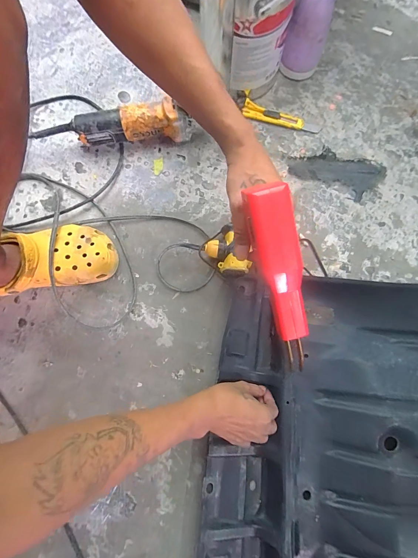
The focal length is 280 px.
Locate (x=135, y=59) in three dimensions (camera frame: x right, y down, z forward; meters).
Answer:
(-0.081, -0.244, 0.312)

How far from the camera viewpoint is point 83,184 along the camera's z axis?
21.90 inches

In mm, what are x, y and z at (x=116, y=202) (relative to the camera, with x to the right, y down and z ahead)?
(-182, -150, 550)

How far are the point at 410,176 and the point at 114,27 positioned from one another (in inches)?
22.51

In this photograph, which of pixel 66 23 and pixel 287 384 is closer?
pixel 287 384

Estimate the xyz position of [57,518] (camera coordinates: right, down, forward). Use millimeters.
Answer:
(-119, 188, 220)

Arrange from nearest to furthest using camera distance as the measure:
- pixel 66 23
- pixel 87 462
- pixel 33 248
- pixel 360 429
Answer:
pixel 87 462 < pixel 360 429 < pixel 33 248 < pixel 66 23

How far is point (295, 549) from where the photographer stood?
15.46 inches

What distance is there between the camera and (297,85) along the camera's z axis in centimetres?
60.7

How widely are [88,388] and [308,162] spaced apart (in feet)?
1.946

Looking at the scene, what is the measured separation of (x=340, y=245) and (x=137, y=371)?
0.440 metres

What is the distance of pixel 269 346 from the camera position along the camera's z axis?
480 mm

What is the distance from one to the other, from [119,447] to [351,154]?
2.103 feet

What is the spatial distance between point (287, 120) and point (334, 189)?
0.178m

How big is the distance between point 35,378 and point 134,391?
0.569 feet

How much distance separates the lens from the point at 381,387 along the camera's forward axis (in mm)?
402

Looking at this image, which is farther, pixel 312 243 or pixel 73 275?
pixel 312 243

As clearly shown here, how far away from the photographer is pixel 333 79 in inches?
24.19

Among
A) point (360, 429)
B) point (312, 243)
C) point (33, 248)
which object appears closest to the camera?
point (360, 429)

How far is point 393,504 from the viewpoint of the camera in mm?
384

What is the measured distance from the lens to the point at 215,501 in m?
0.420

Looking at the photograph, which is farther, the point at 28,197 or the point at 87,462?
the point at 28,197

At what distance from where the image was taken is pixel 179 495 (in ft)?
1.465
